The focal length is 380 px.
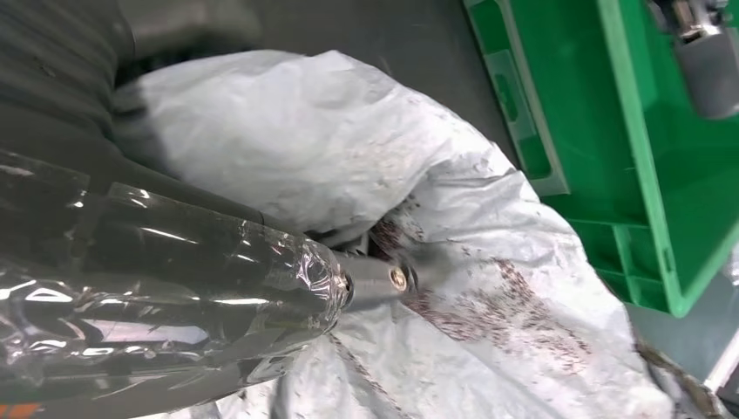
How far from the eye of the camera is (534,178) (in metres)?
0.297

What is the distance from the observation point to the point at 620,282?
0.900 ft
